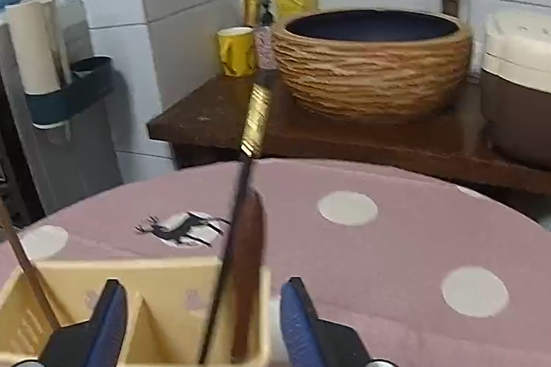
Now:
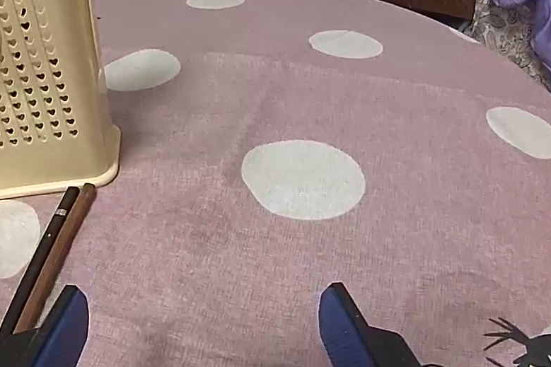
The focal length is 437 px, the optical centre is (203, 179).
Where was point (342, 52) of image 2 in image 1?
[472, 308]
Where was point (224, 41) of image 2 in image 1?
[362, 288]
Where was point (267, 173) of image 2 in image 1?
out of view
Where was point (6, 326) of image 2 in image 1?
out of view
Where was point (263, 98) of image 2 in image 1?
out of view
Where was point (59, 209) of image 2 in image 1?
out of view
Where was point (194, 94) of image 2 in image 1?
out of view
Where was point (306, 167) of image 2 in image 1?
out of view
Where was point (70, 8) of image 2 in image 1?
out of view
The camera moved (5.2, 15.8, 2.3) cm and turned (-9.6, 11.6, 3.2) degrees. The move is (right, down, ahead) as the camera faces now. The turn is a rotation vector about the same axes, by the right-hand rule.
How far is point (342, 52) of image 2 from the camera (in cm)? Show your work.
Same point in image 1: (472, 308)
Lens distortion: too large to triangulate
Depth by eye: about 36.3 cm
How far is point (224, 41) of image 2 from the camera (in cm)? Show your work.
Same point in image 1: (362, 288)
Lens distortion: too large to triangulate
Depth by eye: about 39.3 cm
